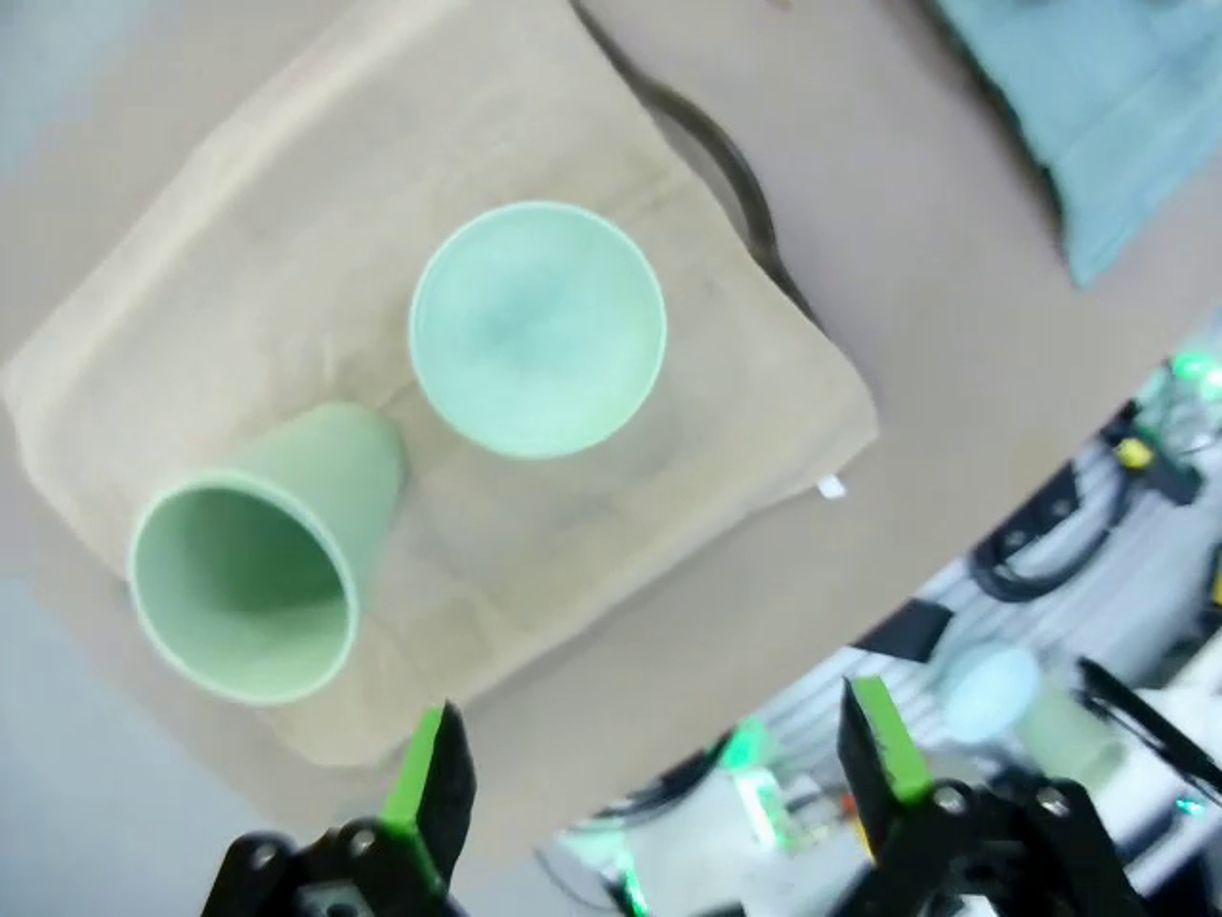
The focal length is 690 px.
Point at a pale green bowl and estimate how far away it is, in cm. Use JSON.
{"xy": [537, 329], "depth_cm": 31.8}
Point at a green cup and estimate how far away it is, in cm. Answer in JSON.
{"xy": [252, 558], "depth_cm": 27.7}
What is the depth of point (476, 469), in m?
0.367
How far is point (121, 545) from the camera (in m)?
0.343
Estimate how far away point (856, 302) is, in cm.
36.8
